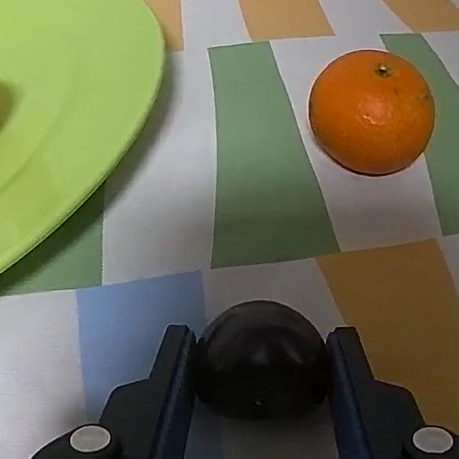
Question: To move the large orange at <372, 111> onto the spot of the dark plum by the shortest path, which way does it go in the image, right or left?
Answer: left

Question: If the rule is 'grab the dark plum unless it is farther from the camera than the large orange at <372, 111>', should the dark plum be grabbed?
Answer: yes

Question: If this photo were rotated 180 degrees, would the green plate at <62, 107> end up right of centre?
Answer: yes

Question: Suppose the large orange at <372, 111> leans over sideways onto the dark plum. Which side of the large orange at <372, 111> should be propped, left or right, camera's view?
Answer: left

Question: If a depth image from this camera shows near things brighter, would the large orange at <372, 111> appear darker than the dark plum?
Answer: yes

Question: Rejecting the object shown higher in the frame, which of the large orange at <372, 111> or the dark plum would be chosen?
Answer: the dark plum

